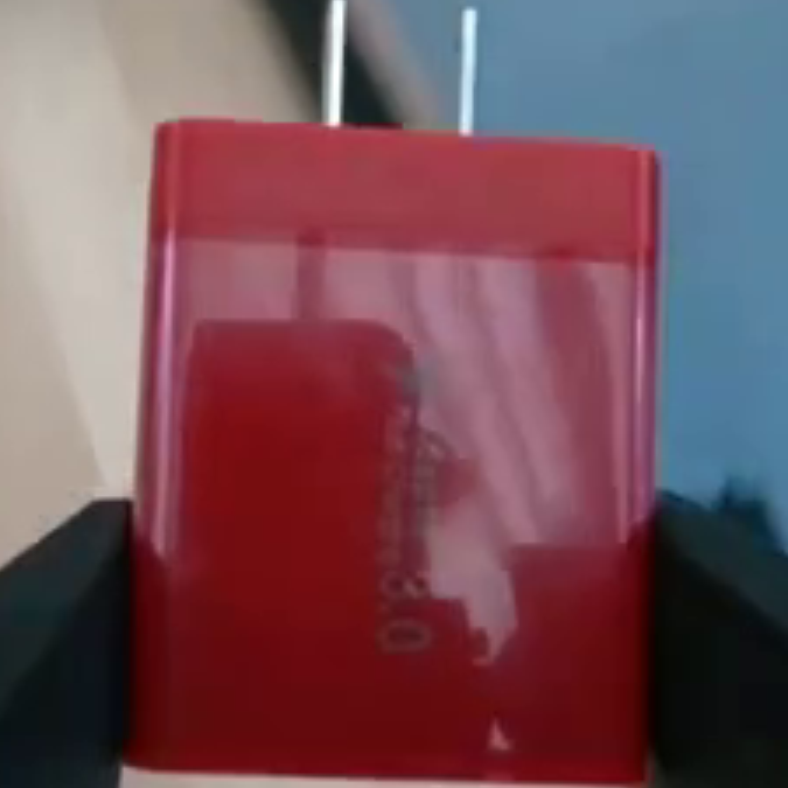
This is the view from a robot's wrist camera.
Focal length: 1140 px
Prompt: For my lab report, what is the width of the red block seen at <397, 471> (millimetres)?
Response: around 44 mm

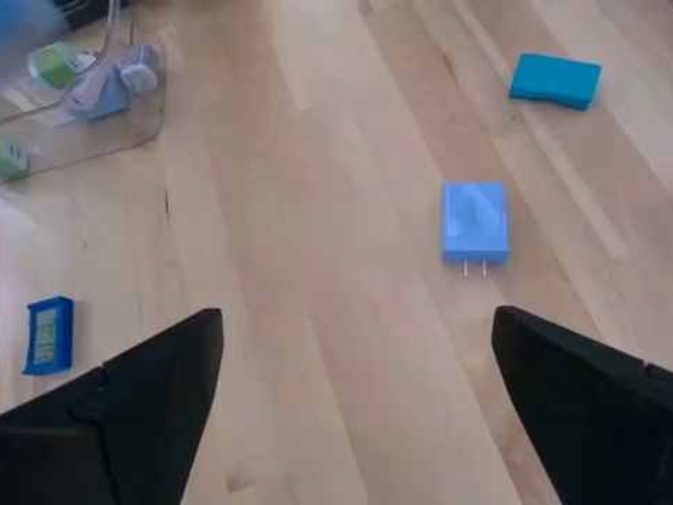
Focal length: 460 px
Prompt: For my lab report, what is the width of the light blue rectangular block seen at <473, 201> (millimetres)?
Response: around 45 mm

